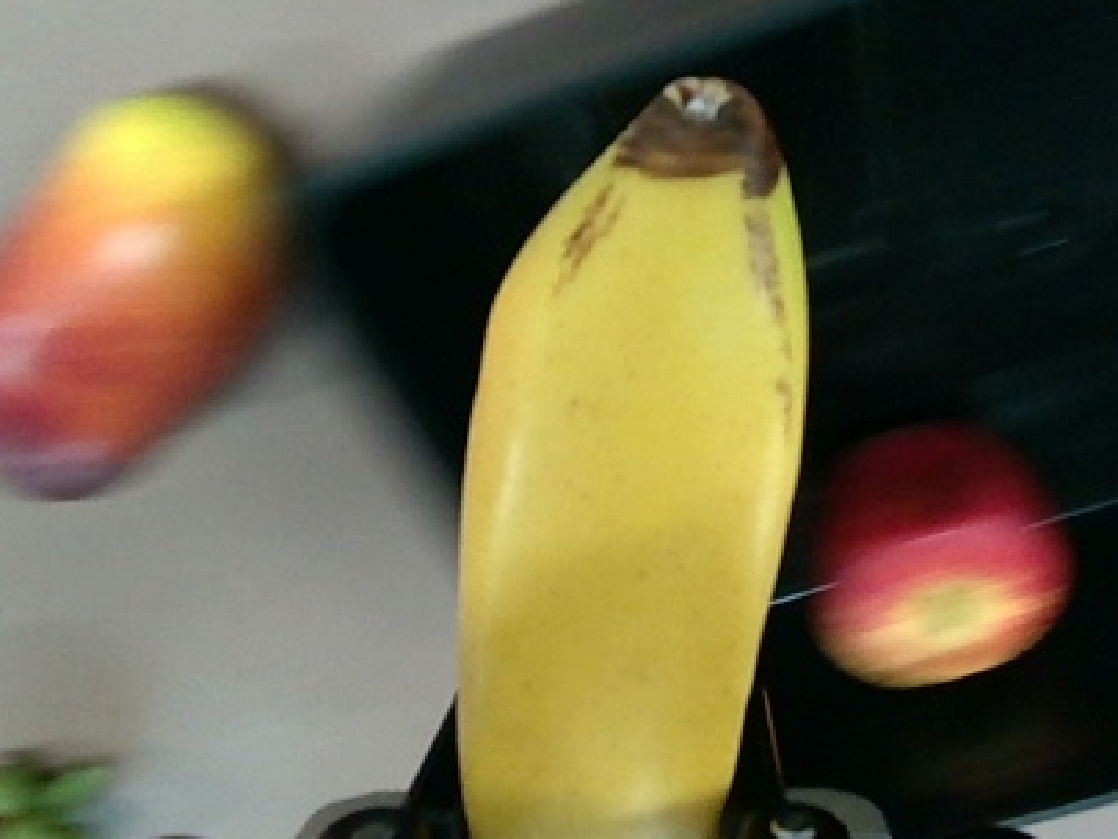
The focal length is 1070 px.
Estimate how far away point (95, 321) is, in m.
0.251
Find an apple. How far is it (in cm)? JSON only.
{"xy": [942, 561], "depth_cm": 29.8}
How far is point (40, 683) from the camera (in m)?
0.390
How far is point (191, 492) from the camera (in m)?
0.348
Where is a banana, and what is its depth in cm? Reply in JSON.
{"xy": [636, 423], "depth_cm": 11.7}
